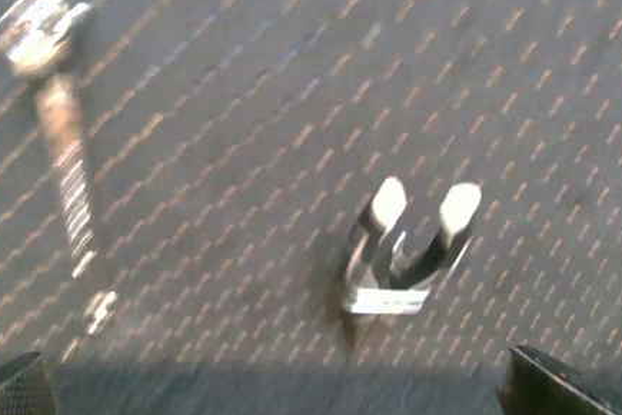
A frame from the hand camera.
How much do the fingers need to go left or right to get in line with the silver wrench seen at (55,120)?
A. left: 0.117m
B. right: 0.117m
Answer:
A
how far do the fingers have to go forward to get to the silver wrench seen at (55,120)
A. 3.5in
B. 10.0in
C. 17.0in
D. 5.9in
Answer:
D
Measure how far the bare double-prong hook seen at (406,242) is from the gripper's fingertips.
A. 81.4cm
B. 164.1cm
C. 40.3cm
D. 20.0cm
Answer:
D
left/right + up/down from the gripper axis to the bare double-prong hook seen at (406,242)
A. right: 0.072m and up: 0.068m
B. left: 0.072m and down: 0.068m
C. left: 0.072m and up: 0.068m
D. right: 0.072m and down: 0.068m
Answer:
D
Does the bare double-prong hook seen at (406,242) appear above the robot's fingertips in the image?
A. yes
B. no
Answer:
A
